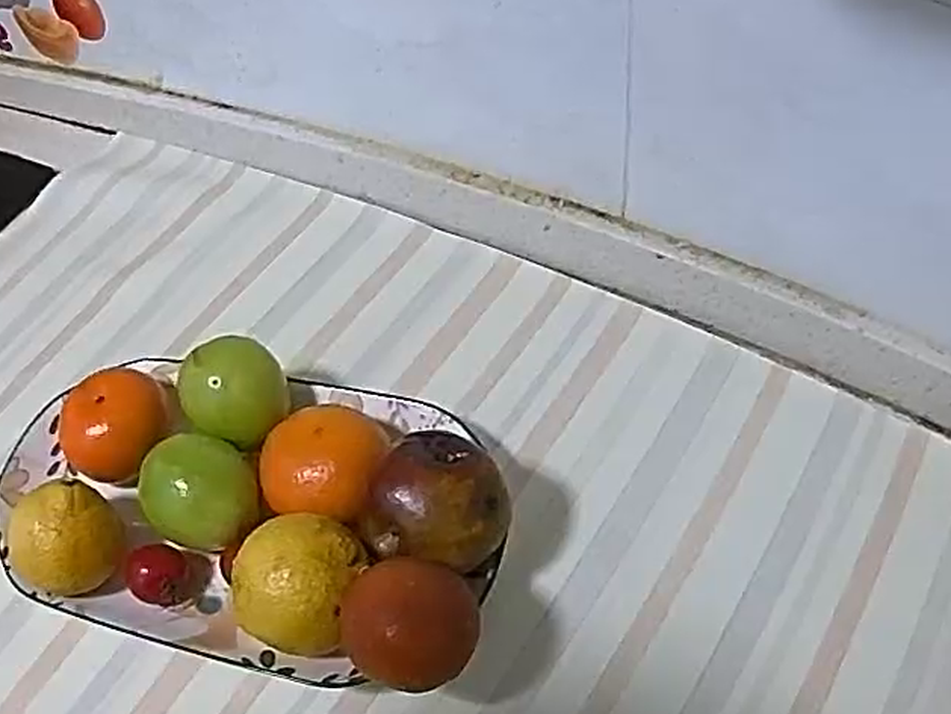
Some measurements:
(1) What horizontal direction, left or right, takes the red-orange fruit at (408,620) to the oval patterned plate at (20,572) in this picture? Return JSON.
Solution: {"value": "left"}
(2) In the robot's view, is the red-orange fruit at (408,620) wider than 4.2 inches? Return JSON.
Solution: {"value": false}
